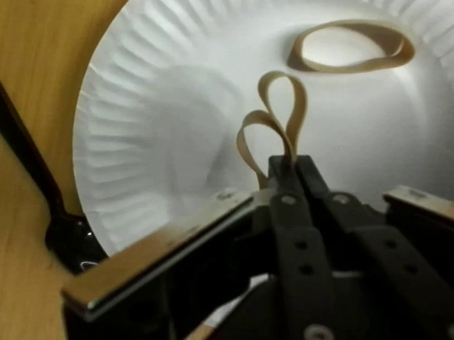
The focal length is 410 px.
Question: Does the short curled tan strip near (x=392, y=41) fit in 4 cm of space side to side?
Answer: yes

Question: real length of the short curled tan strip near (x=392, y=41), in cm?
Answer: approximately 5.8 cm

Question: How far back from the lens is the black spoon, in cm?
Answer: approximately 22.8 cm

